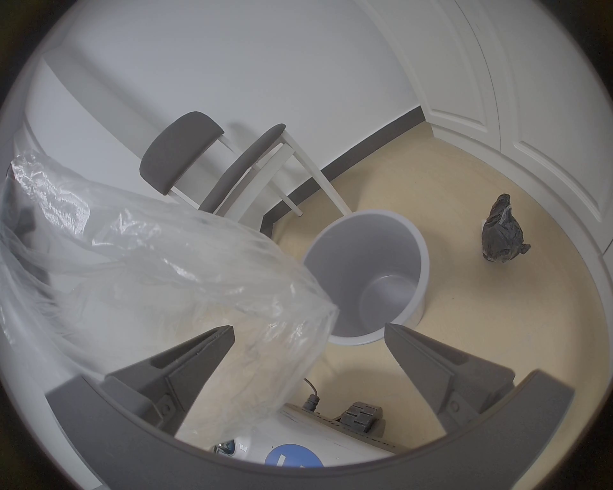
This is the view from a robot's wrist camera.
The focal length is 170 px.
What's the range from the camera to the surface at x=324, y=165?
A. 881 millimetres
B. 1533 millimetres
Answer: A
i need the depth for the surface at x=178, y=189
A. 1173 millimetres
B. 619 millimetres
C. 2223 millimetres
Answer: B
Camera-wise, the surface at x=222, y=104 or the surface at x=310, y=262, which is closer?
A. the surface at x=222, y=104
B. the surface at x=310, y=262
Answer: B
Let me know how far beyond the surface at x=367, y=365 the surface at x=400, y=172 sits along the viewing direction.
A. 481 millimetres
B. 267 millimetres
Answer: B
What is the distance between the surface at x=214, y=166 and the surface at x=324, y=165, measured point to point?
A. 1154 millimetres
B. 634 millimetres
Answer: B
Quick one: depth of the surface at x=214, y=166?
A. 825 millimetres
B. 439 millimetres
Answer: A
